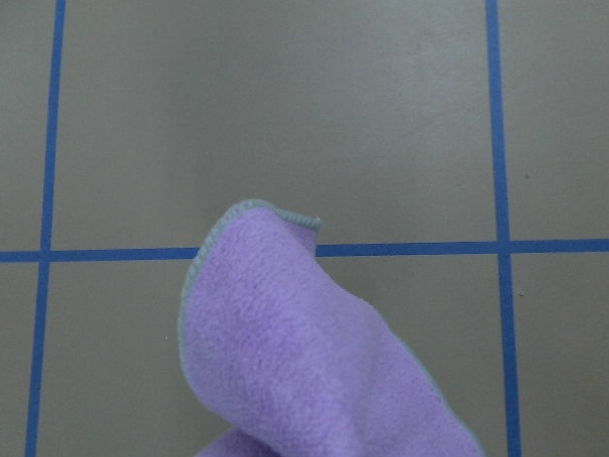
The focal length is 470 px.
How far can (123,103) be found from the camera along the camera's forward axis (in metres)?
0.431

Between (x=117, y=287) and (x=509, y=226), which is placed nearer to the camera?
(x=509, y=226)

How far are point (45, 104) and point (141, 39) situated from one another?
110mm

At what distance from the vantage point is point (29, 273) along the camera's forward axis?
420 mm

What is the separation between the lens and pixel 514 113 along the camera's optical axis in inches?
15.21

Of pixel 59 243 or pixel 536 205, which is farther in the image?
pixel 59 243

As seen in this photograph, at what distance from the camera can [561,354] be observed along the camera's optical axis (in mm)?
357

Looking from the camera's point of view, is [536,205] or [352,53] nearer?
[536,205]

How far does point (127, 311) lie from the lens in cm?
40.4

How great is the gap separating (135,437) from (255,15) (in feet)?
1.256

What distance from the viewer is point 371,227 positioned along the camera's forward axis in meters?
0.388

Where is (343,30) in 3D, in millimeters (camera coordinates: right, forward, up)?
(34, 415, 175)

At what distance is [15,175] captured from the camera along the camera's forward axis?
1.427 feet

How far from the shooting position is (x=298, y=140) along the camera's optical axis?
1.333ft

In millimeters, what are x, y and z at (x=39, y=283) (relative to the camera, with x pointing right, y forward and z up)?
(-236, 418, -49)

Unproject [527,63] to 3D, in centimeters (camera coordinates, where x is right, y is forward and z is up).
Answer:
(18.6, 39.0, 13.8)

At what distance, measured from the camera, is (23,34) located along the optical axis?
455 mm

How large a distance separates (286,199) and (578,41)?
0.906 ft

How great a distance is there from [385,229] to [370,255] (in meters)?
0.025

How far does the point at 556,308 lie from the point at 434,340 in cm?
9.7

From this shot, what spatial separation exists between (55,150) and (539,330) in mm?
446
